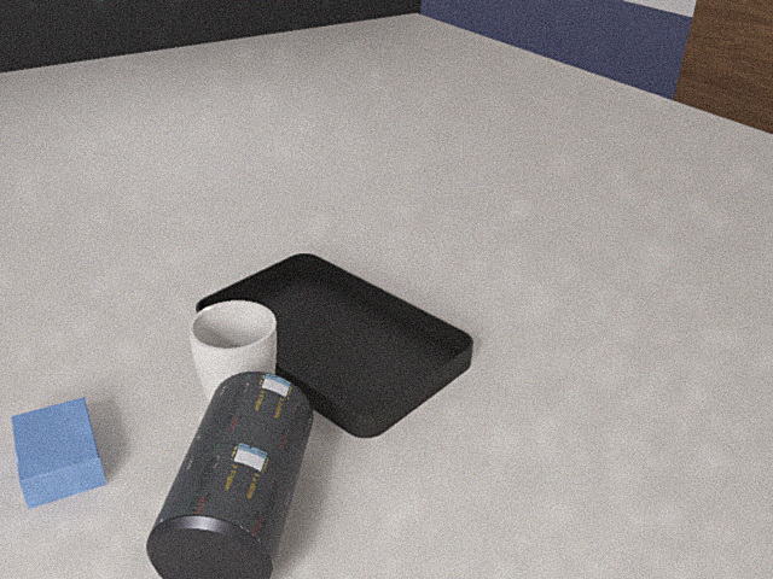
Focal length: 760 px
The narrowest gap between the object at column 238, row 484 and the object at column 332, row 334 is 2.9 cm.
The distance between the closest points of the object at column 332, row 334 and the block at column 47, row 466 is 11.5 cm.
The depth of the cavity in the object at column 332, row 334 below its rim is 1.8 cm.
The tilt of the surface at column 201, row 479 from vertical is 75°.
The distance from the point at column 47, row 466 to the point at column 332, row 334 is 23.4 cm.
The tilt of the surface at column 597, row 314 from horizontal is 0°.
